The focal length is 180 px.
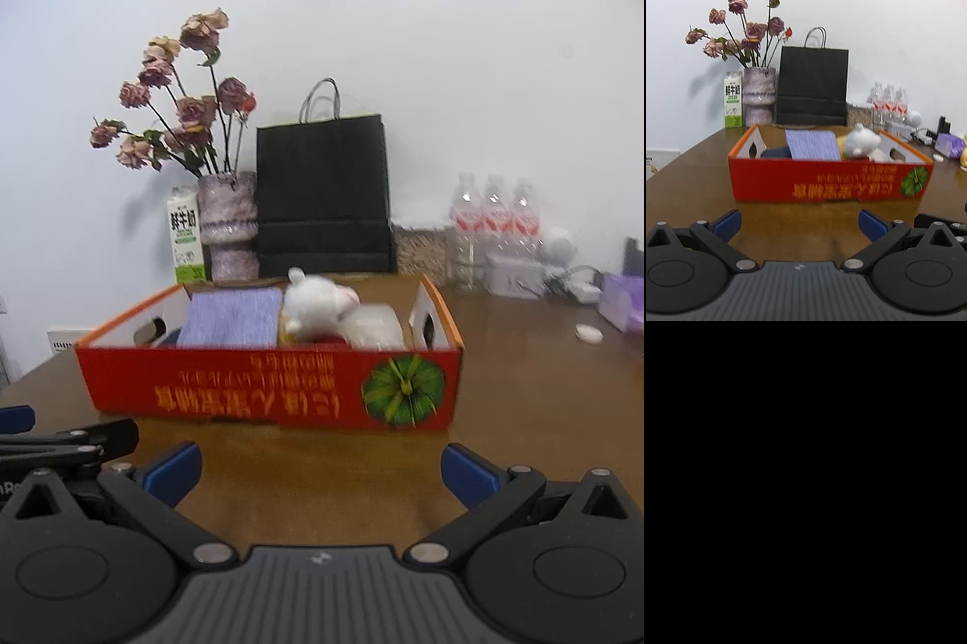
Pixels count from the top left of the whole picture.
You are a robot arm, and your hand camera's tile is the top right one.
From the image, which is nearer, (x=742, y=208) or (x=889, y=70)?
(x=742, y=208)

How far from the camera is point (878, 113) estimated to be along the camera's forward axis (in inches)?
27.18

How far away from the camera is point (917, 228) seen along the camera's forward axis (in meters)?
0.089

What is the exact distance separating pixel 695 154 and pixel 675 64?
66.1 cm

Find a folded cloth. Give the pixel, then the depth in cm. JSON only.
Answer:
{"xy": [811, 148], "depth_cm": 33.0}

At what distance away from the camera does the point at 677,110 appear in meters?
0.772

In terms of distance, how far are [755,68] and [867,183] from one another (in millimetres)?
578

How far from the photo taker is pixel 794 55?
1.994ft

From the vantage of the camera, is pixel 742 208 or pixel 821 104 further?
pixel 821 104

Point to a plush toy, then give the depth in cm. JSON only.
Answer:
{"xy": [861, 144], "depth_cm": 30.2}

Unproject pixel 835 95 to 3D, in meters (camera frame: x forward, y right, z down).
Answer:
(0.653, 0.108, -0.243)

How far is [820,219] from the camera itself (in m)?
0.239

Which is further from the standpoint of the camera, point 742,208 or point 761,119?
point 761,119

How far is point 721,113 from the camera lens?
78.9cm

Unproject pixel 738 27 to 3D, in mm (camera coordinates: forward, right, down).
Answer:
(633, -299, -605)

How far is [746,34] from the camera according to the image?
0.481 metres

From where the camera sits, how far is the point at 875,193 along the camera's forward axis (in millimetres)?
268

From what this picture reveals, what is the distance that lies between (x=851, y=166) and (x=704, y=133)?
825 millimetres

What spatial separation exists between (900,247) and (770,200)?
0.208 m
